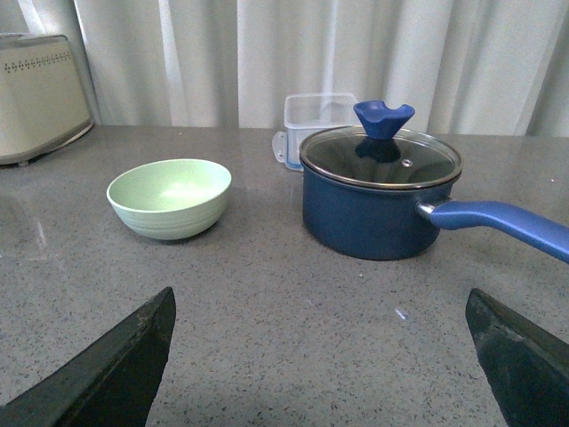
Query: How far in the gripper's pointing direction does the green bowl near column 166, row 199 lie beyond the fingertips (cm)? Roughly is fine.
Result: 31
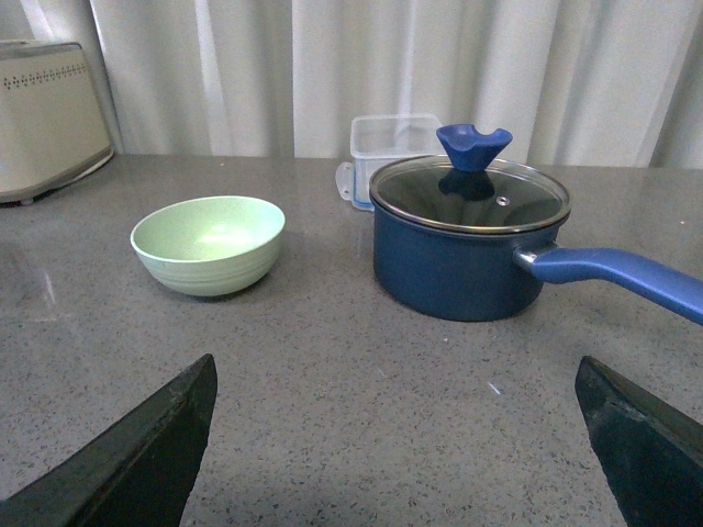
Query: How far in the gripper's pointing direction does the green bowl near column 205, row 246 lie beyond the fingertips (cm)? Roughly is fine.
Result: 31
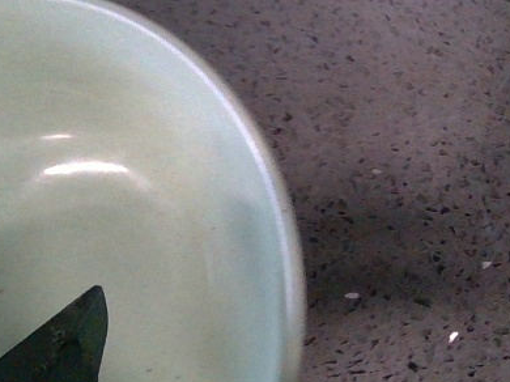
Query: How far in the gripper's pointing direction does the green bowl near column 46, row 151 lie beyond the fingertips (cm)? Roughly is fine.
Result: 5
